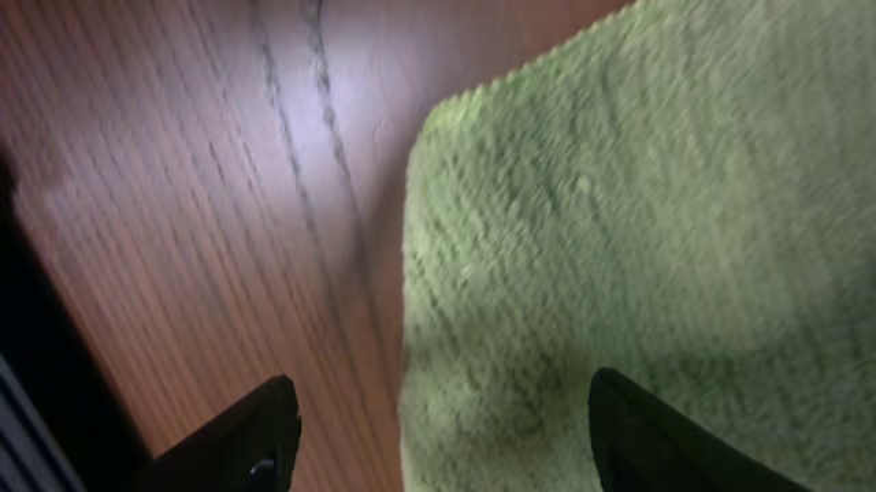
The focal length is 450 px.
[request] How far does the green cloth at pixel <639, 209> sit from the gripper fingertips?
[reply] about 61mm
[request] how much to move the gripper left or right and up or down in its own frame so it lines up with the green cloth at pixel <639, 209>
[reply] 44mm right / 39mm up
